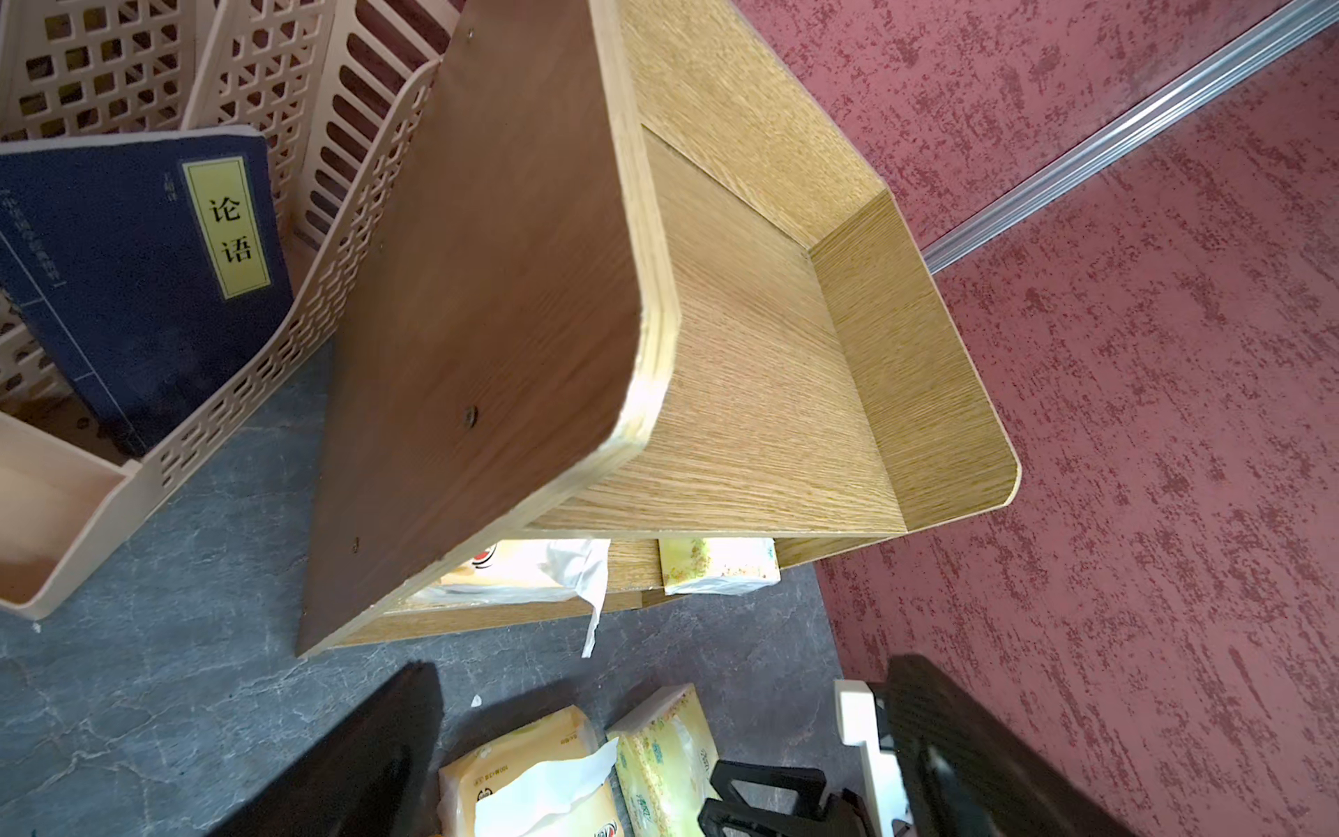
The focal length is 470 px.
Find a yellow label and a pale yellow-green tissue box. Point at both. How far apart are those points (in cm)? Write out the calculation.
Yellow label: pixel (216, 178), depth: about 28.3 cm
Pale yellow-green tissue box: pixel (704, 565), depth: about 33.4 cm
Difference across the image: about 37.9 cm
Depth difference = 33.4 - 28.3 = 5.1 cm
Distance = sqrt(difference across the image^2 + depth difference^2) = sqrt(37.9^2 + 5.1^2) = 38.2 cm
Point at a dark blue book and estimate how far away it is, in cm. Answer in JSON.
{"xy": [141, 257], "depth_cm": 27.2}
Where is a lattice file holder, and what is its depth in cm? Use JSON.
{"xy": [318, 71], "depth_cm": 33.1}
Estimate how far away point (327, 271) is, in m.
0.330
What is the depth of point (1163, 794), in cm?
54.2
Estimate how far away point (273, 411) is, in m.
0.385
